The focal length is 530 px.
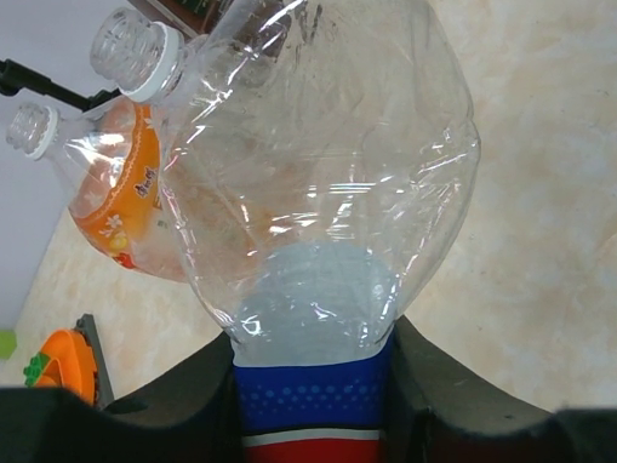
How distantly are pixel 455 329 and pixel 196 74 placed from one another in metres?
0.239

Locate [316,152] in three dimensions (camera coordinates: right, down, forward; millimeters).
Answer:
(1, -14, 90)

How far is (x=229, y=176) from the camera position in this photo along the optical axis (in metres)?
0.090

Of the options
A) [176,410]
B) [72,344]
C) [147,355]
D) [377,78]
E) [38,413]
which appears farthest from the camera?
[72,344]

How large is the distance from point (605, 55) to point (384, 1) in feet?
0.800

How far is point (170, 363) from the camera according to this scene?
45.7cm

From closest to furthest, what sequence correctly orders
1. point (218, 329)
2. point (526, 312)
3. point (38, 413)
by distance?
point (38, 413) → point (526, 312) → point (218, 329)

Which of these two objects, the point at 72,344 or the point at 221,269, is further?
the point at 72,344

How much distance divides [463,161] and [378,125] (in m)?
0.018

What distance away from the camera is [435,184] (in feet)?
0.309

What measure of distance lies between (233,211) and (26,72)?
1.645 feet

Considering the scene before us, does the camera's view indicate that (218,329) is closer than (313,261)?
No

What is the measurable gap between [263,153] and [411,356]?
0.046 meters

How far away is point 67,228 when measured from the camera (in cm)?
68.1

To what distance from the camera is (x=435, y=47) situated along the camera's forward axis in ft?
0.315

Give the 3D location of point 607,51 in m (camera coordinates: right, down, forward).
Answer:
(0.162, -0.098, 0.279)

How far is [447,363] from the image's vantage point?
0.314 ft

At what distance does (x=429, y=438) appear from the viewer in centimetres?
7.1

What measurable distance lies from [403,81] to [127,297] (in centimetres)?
49.3

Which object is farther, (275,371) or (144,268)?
(144,268)

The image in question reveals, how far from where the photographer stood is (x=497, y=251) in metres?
0.289

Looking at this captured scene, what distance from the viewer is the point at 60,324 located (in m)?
0.618

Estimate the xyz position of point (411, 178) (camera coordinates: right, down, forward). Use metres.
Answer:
(0.018, -0.009, 0.093)
